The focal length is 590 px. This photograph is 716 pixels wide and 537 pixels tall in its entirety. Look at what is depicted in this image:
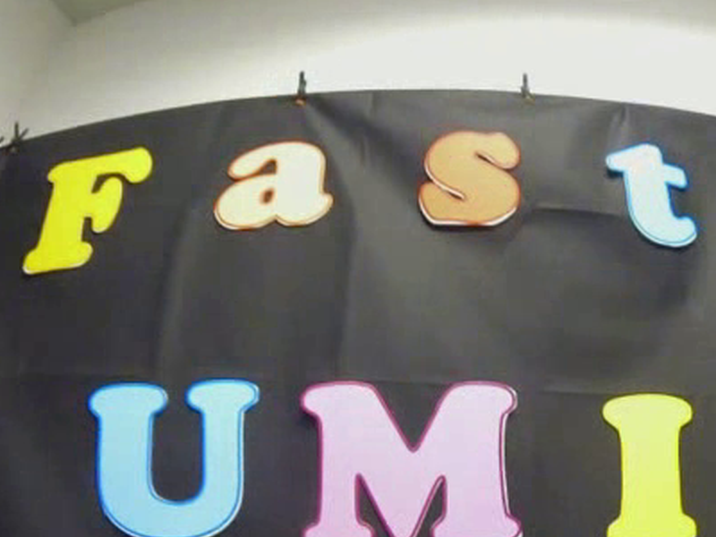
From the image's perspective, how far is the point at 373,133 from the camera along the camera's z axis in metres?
1.27

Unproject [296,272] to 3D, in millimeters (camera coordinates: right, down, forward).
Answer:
(-115, 6, 1093)

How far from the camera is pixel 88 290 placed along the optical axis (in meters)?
1.14

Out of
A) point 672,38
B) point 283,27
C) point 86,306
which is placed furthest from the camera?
point 283,27

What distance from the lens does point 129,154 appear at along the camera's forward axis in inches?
52.85

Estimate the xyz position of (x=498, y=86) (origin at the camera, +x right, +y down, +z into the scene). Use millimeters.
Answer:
(340, -582, 1502)

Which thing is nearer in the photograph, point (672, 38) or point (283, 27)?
point (672, 38)

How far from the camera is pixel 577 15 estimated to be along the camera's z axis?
1.83 meters

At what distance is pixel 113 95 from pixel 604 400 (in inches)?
78.58

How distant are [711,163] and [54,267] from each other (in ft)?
4.78

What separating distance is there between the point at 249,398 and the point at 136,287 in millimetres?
371

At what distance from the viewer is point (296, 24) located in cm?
203.2

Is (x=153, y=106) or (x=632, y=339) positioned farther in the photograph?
(x=153, y=106)

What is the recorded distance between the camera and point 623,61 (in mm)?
1651

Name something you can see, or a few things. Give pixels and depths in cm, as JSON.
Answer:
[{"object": "white wall", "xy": [441, 24], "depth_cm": 187.2}]

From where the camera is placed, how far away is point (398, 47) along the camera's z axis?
1.83 m

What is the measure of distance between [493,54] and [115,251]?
4.134ft

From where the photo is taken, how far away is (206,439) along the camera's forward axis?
0.94 m
